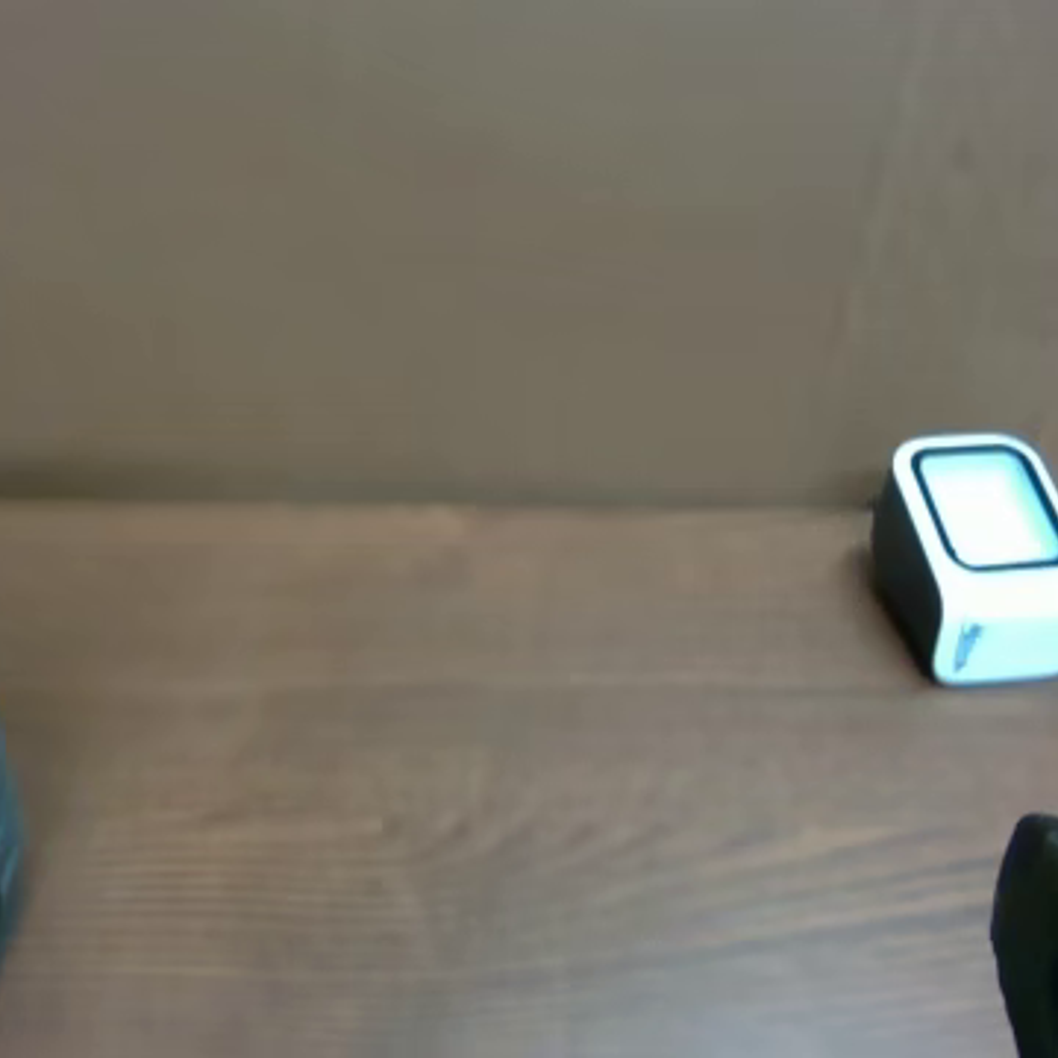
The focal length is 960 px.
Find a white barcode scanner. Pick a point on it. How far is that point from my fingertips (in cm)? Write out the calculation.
Where the fingertips would meet: pixel (472, 870), depth ≈ 9.5 cm
White barcode scanner: pixel (988, 583), depth ≈ 49.7 cm
Ahead = object depth - fingertip depth = 49.7 - 9.5 = 40.2 cm
Right of the fingertips ≈ 26.6 cm
Down from the fingertips ≈ -0.7 cm
Straight-line distance = sqrt(ahead^2 + right^2 + down^2) = sqrt(40.2^2 + 26.6^2 + (-0.7)^2) = 48.2 cm
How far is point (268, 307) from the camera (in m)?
0.580
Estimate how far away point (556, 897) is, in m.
0.424
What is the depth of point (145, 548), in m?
0.616
